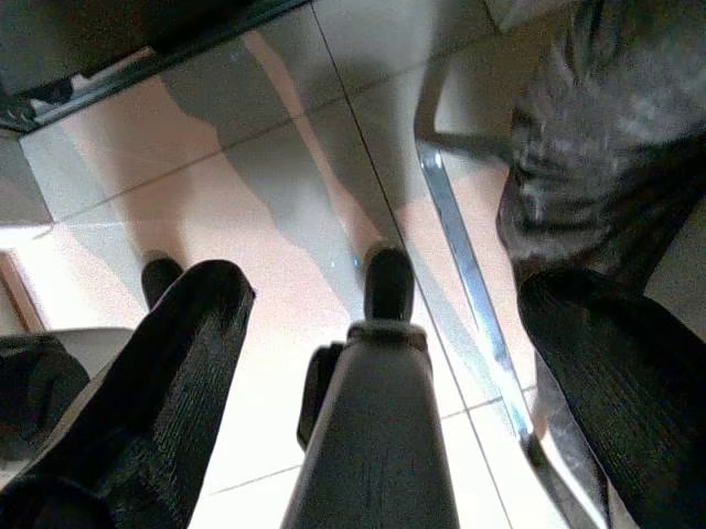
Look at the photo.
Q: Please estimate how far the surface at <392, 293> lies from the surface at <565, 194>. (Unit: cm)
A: roughly 39.9 centimeters
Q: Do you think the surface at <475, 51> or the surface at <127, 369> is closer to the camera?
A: the surface at <127, 369>
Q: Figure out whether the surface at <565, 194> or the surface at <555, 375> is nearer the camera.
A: the surface at <555, 375>
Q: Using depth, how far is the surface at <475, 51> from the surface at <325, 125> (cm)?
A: roughly 22.0 centimeters
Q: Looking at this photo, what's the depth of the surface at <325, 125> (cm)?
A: roughly 60.9 centimeters
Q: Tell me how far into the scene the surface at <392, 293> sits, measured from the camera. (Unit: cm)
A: roughly 59.8 centimeters
